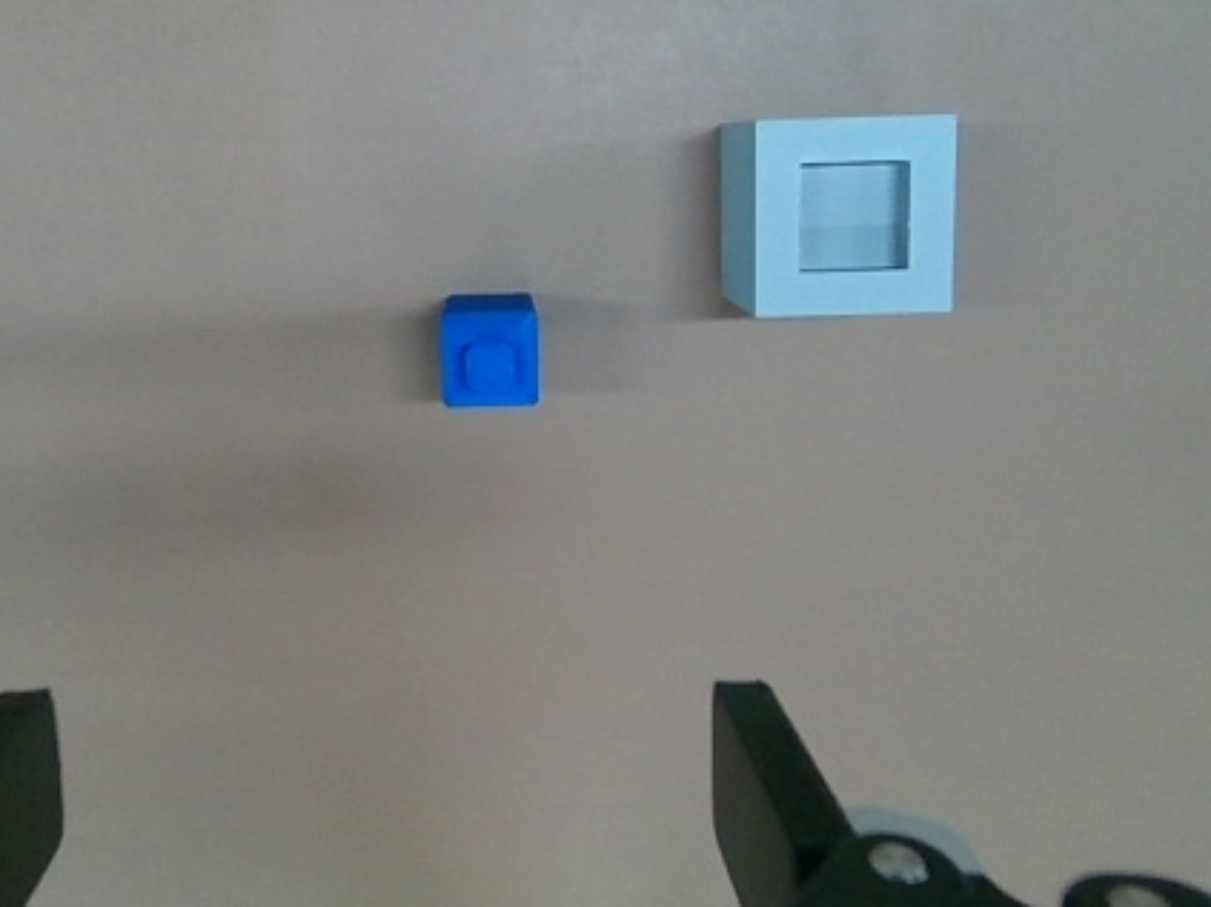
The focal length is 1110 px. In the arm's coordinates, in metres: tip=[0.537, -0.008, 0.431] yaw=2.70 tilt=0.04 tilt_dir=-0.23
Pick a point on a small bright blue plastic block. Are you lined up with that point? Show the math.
Small bright blue plastic block: at (488, 333)
Spot straight below the gripper: (479, 293)
Offset right in the image ≈ 0.005 m
Offset up in the image ≈ -0.013 m
Image right, in the arm's axes = (cos(yaw), sin(yaw)) = (cos(2.70), sin(2.70)) = (-0.904, 0.427)
Image up, in the arm's axes = (-sin(yaw), cos(yaw)) = (-0.427, -0.904)
Move = offset right × image right + offset up × image up = 0.005 × (-0.904, 0.427) + (-0.013) × (-0.427, -0.904) = (0.001, 0.014) m
Goal = tip + move = (0.537, -0.008) + (0.001, 0.014) = (0.538, 0.006) m
Length of the move = √(0.001² + 0.014²) = 0.014 m
Lined up (within 0.02 m)? 0.014 < 0.02, so yes
